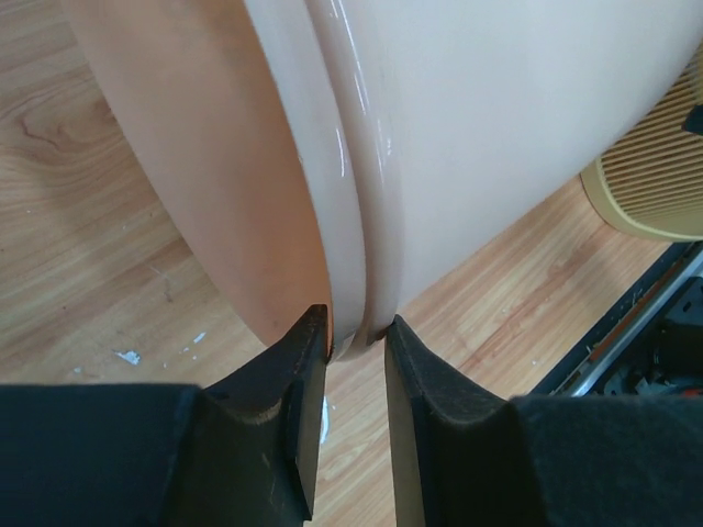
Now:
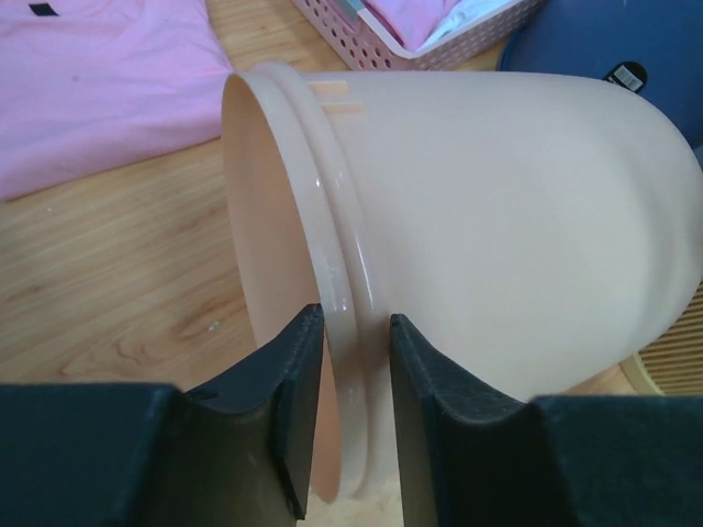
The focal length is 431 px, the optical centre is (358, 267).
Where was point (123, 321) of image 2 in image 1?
[23, 89]
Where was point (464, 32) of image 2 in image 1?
out of view
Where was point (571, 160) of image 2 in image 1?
out of view
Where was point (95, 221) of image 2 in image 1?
out of view
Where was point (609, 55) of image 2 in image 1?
out of view
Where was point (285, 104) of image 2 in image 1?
out of view
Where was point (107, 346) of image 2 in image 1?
[5, 122]
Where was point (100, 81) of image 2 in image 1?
out of view
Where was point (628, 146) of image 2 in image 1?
out of view
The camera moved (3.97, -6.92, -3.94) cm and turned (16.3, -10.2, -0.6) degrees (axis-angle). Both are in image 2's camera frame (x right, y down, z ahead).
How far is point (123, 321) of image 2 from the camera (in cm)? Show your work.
Same point in image 1: (23, 89)
Lens distortion: small
Without the rotation = (23, 89) rotated by (-16.3, 10.2, 0.6) degrees = (150, 229)
Disparity in y = 229 - 321 = -92 px
Pixels from centre = 229 - 267 = -38 px
Depth = (focal length × move down - pixels from centre × move ahead) / disparity = (431 × (-6.92) - (-38) × (-3.94)) / (-92) = (-2982.52 - 149.72) / (-92) = -3132.24 / (-92) = 34.0 cm
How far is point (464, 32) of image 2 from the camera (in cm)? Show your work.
Same point in image 1: out of view, so can't triangulate
Depth by eye ≈ 40.1 cm
